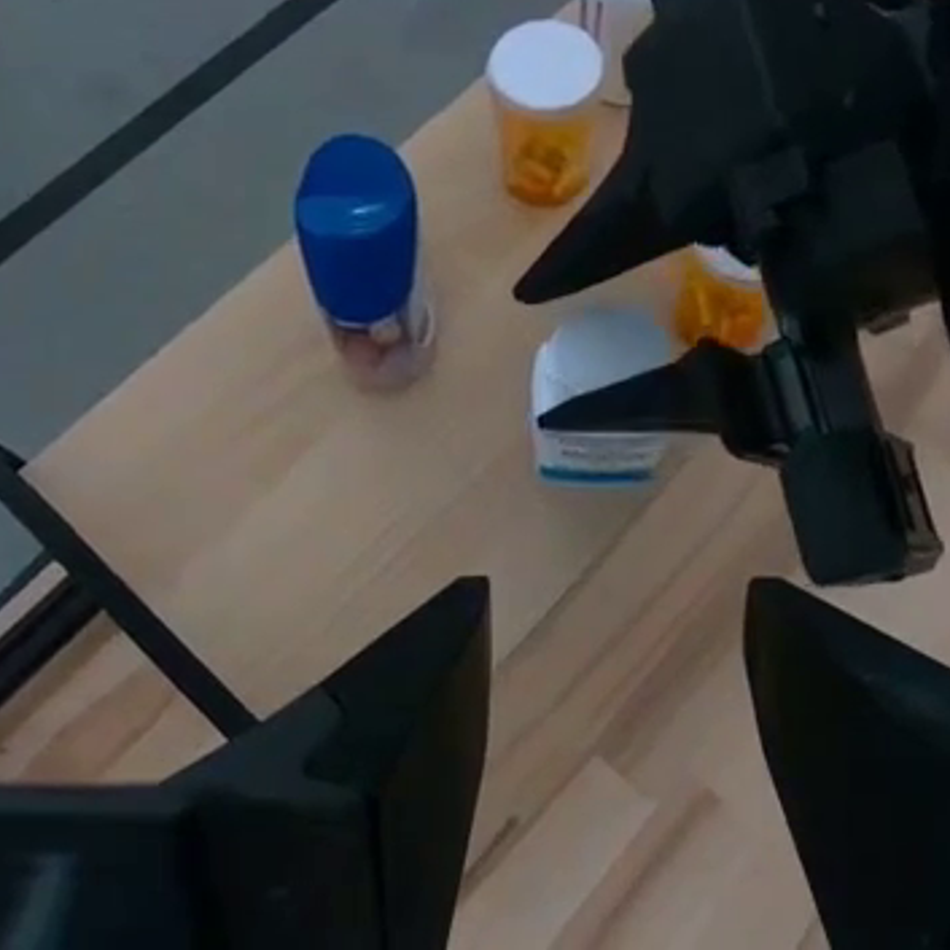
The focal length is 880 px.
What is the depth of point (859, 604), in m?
0.49
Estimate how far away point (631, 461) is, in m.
0.31
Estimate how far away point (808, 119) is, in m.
0.17
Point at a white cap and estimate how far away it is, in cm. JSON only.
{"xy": [542, 63], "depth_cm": 33.7}
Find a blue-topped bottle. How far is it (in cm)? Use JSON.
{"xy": [359, 211], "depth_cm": 28.5}
